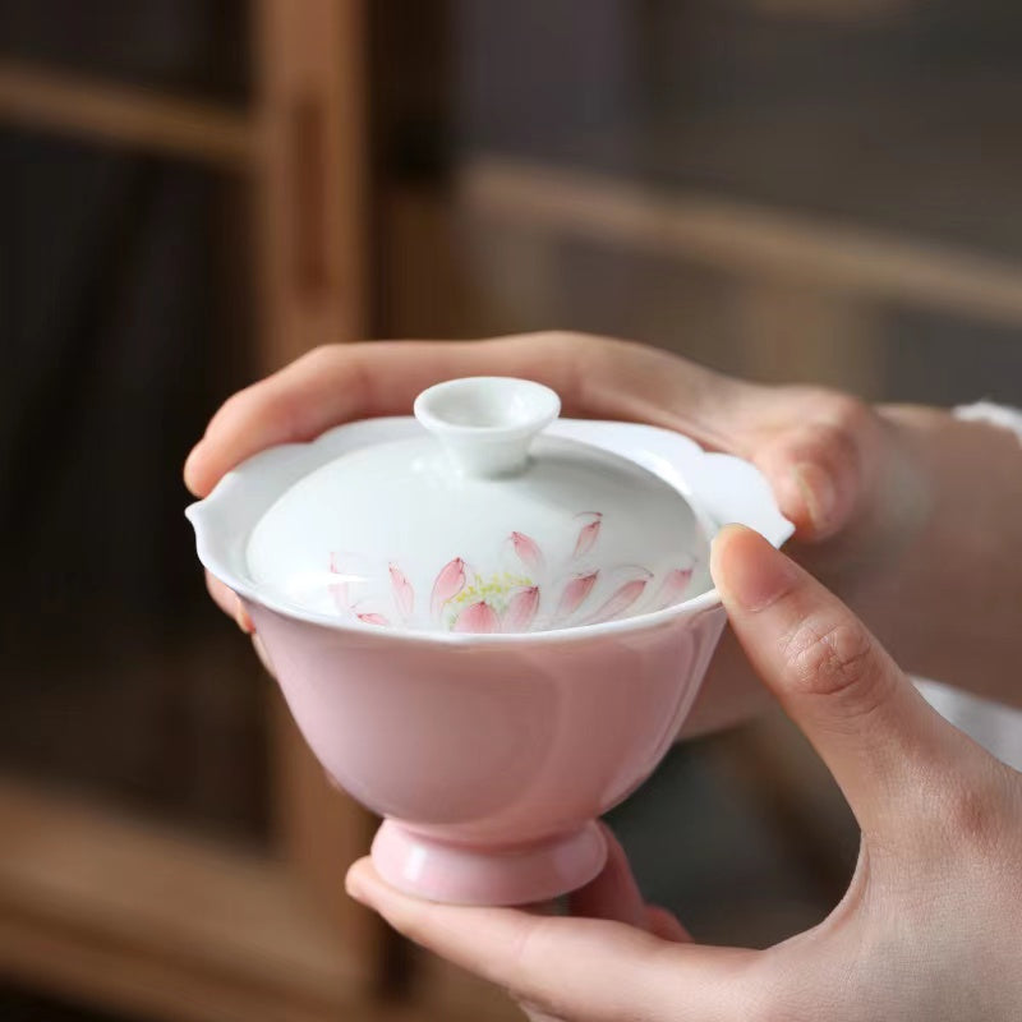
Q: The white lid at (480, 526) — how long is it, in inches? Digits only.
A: 3.1
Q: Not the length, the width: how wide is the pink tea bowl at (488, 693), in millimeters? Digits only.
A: 91
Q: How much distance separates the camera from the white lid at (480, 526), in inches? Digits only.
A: 17.6
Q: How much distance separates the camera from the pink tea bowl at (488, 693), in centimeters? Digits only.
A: 43.5
